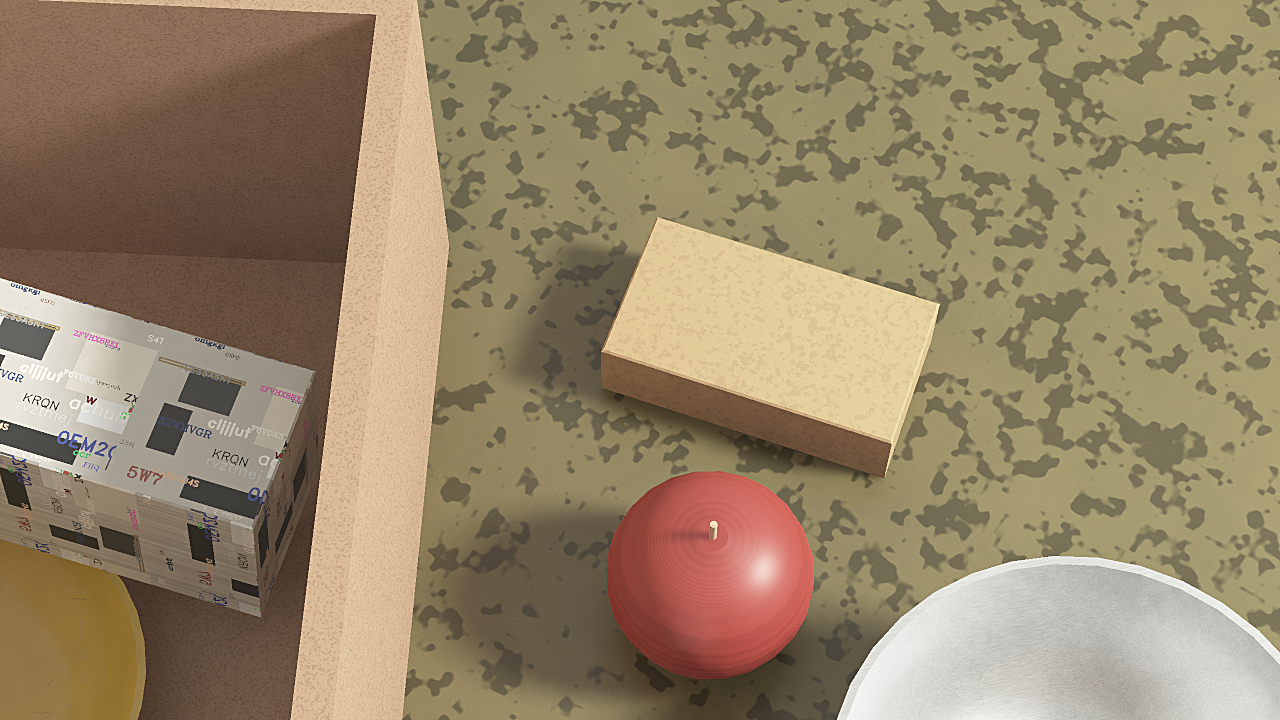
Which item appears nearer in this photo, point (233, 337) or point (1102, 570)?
point (1102, 570)

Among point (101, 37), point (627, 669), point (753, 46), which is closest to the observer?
point (101, 37)

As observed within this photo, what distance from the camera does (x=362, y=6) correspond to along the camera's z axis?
0.799 m

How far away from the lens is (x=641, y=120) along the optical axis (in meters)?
0.981

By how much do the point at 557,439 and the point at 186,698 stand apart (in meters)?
0.168

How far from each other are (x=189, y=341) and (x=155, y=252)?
0.459ft

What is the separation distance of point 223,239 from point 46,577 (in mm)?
151

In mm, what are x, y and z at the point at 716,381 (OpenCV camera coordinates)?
(28, 8, 890)

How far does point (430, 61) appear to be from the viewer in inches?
39.14

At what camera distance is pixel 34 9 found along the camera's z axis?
804 mm

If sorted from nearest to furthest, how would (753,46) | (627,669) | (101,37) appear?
(101,37)
(627,669)
(753,46)

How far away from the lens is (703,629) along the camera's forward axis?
0.818 m

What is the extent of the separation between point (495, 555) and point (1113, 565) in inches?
8.92

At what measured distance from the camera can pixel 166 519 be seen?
798 millimetres

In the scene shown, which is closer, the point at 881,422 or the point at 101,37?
the point at 101,37

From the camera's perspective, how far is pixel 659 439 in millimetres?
914

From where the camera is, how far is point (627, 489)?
2.965 ft

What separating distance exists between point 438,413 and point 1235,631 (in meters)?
0.306

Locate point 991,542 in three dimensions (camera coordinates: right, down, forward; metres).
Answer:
(0.131, 0.068, 0.894)

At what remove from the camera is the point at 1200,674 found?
83.3cm

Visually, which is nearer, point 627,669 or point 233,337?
point 627,669

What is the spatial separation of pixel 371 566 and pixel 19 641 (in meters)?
0.182

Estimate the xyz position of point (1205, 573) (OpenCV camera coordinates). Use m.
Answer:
(0.209, 0.079, 0.889)
